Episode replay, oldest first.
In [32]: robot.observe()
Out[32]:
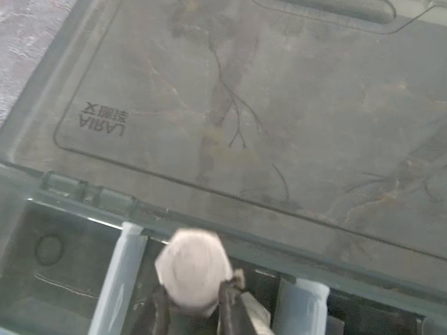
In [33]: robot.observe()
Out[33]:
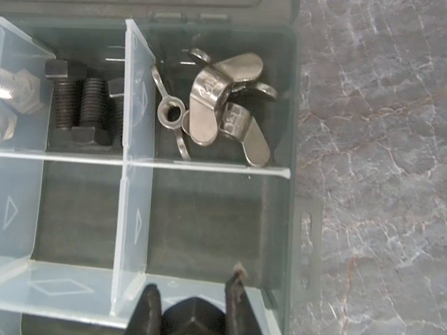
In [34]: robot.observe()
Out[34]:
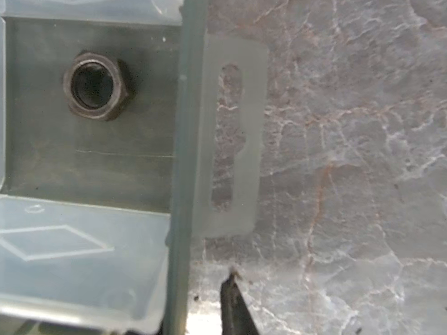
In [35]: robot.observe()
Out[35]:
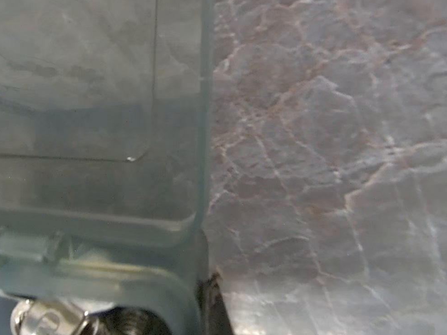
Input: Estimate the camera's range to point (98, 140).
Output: 113 millimetres.
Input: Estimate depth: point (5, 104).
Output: 112 millimetres.
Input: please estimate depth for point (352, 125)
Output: 104 millimetres.
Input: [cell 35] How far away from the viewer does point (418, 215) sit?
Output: 107 millimetres.
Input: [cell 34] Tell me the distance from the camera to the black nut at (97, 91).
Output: 105 millimetres.
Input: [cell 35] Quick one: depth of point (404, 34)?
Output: 98 millimetres.
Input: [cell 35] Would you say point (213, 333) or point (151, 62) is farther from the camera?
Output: Point (151, 62).
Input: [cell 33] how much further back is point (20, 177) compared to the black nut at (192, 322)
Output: 75 millimetres.
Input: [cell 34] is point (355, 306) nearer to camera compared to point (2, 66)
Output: No.
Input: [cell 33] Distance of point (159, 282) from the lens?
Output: 183 millimetres.
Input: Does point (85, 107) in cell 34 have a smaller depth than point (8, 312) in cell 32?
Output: Yes.
